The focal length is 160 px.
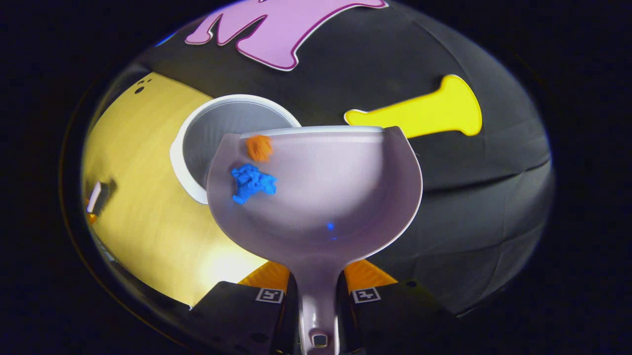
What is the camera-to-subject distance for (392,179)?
153 millimetres

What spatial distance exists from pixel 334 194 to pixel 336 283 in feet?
0.322

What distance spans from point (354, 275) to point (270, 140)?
16.7 centimetres

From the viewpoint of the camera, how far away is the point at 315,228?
14.6 centimetres

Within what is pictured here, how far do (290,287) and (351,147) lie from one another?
0.156 meters

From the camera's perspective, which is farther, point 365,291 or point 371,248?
point 371,248

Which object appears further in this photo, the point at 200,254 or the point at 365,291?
the point at 200,254

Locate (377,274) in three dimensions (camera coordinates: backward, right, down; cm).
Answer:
(-8.4, 4.1, 7.2)

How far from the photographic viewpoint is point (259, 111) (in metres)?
0.261

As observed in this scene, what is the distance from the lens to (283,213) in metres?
0.151

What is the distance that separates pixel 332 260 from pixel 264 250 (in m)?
0.054

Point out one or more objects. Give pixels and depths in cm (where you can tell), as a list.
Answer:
- pale dustpan [340,197]: 15.8 cm
- broom [97,195]
- white ribbed garbage bin [217,130]
- orange paper wad [259,147]: 16.2 cm
- blue paper wad [252,181]: 15.2 cm

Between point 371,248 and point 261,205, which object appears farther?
point 261,205

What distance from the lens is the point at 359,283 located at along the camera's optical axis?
7.6 cm

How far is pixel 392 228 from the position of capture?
11.4 centimetres

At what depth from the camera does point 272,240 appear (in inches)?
5.05

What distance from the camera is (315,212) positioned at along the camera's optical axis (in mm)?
154

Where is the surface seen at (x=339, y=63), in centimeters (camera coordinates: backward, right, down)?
(-18.2, 3.7, -21.4)
